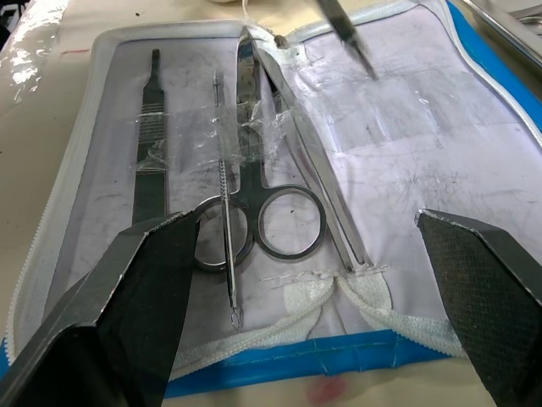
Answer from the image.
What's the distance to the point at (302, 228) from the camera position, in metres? 0.105
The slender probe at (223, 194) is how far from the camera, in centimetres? 11.0
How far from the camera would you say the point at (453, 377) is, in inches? 3.1
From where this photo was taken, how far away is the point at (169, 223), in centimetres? 8.4
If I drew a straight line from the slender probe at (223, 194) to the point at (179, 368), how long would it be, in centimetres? 5.3
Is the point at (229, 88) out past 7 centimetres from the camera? Yes.
